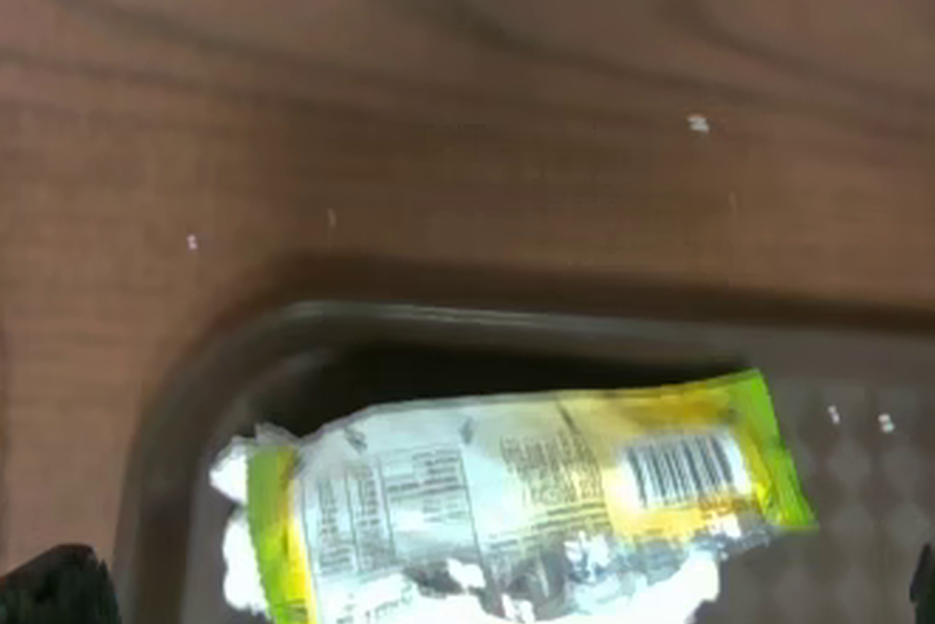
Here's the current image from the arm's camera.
Before grasping the black tray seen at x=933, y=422, does the gripper need to go left? Reply YES or NO.
NO

how much further does the gripper need to advance to be level with the black tray
In cm, please. A rough figure will do.
About 15 centimetres along the axis.

